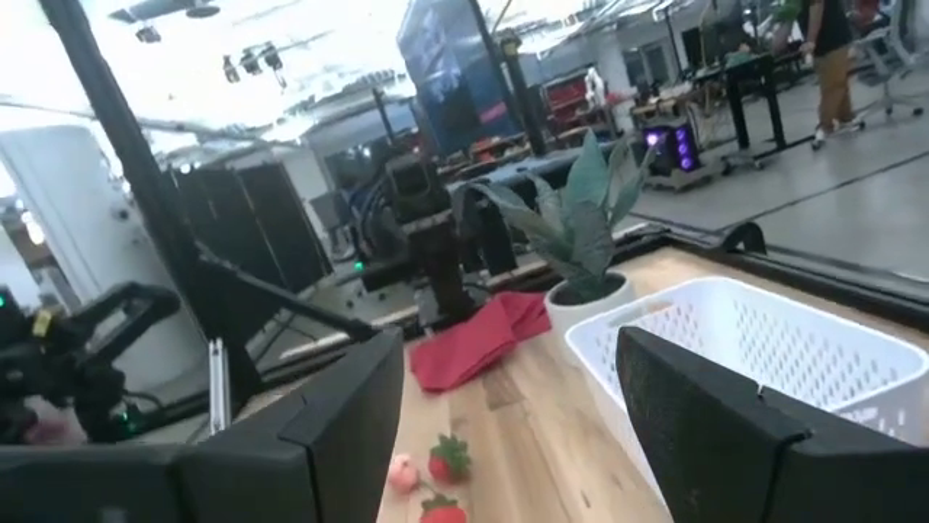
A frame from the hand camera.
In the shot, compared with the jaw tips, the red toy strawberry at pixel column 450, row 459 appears lower.
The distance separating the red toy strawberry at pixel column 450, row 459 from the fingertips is 0.327 metres.
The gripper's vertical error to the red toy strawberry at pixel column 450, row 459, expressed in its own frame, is 0.240 metres down.
